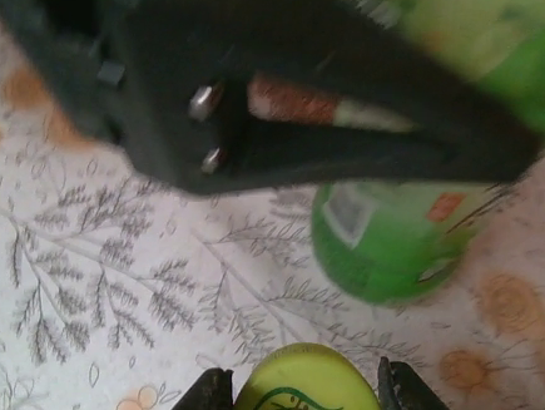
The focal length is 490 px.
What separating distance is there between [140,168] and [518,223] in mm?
194

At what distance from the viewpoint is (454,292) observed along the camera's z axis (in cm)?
22.4

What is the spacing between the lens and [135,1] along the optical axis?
0.068m

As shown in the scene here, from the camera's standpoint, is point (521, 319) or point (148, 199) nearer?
point (521, 319)

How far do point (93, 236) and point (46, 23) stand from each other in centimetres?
17.5

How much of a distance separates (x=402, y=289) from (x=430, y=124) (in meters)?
0.119

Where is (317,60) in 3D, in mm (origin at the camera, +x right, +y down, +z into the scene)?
(7, -22, 77)

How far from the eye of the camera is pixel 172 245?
24.1cm

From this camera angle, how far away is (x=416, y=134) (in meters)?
0.099

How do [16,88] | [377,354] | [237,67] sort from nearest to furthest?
[237,67] < [377,354] < [16,88]

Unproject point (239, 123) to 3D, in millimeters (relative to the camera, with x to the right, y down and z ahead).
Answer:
(-7, -17, 105)

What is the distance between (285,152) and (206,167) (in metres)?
0.018

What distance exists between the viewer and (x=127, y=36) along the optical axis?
7.4 cm

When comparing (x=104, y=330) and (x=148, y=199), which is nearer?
(x=104, y=330)

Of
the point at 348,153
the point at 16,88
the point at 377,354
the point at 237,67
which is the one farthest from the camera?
the point at 16,88

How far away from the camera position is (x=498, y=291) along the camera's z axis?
0.732 feet

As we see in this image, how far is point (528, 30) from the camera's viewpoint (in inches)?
2.91

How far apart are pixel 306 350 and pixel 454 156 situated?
4.7cm

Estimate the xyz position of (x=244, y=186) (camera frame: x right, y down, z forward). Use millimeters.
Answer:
(-6, -4, 116)

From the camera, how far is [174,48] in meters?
0.075

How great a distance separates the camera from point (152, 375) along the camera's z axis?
0.706 ft

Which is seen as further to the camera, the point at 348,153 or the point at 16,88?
the point at 16,88

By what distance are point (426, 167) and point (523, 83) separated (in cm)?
2.5
